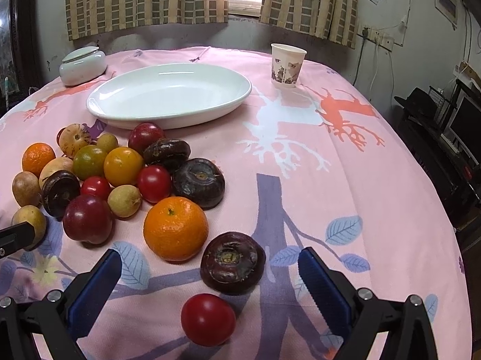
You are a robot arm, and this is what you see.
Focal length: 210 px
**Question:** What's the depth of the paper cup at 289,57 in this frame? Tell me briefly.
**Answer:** The range from the camera to the paper cup at 289,57 is 12.5 inches.

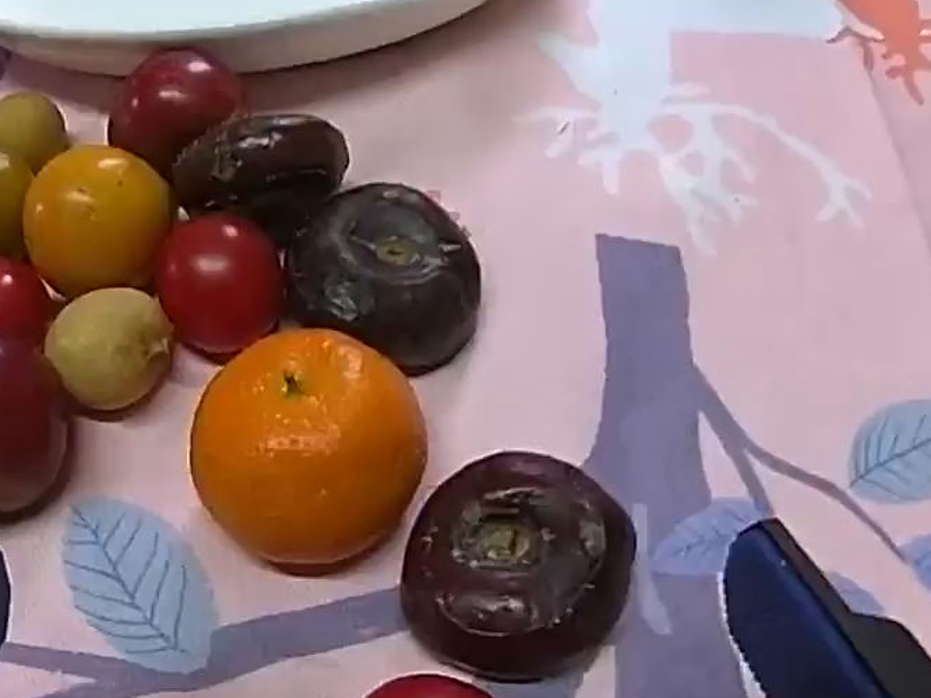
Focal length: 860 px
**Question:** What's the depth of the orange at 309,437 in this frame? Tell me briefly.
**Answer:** The range from the camera to the orange at 309,437 is 5.8 inches.

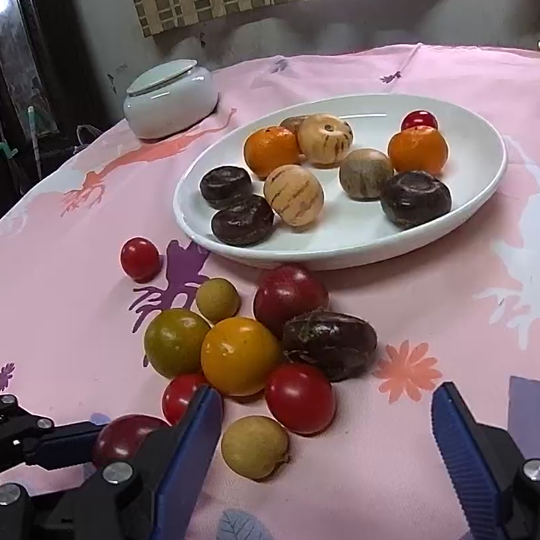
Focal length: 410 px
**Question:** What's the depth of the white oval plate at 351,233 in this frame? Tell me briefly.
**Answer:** The range from the camera to the white oval plate at 351,233 is 10.5 inches.

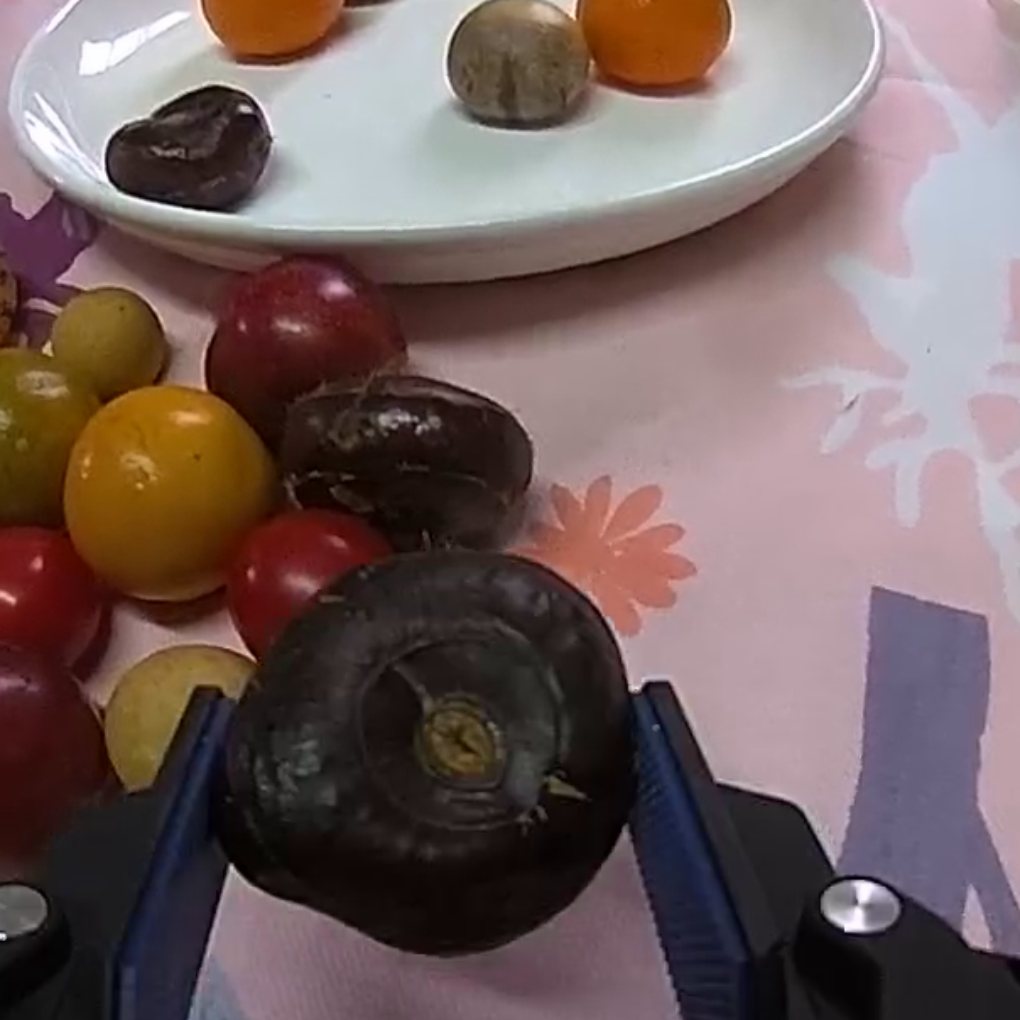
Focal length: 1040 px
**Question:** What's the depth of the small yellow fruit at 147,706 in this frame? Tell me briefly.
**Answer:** The range from the camera to the small yellow fruit at 147,706 is 6.0 inches.

